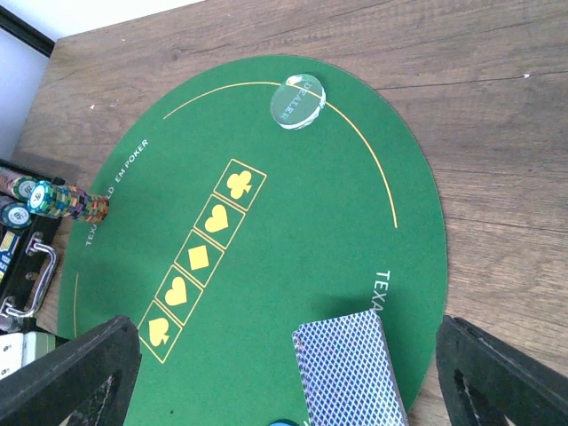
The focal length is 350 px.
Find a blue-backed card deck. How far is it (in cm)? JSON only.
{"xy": [351, 368], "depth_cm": 24.5}
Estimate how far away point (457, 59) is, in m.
0.303
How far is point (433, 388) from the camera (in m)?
0.245
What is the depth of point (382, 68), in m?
0.335
